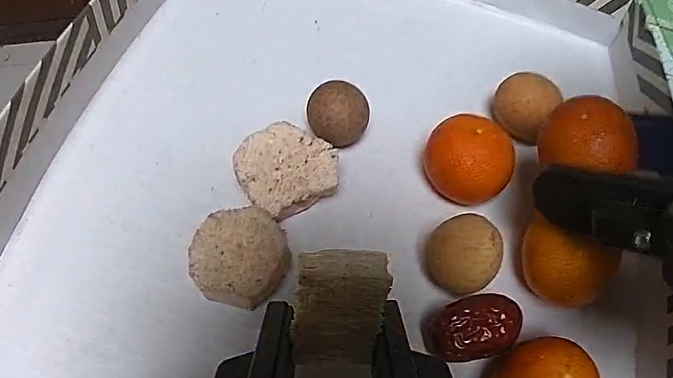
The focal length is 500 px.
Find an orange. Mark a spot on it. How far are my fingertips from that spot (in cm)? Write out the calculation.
Where the fingertips would meet: pixel (330, 317), depth ≈ 13.1 cm
Orange: pixel (469, 158), depth ≈ 15.3 cm
Forward = object depth - fingertip depth = 15.3 - 13.1 = 2.2 cm
Right of the fingertips ≈ 4.4 cm
Down from the fingertips ≈ -4.4 cm
Total distance = √(forward² + right² + down²) = √(2.2² + 4.4² + (-4.4)²) = 6.6 cm
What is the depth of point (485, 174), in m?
0.154
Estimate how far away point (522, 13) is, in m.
0.224
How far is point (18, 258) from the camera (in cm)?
14.2
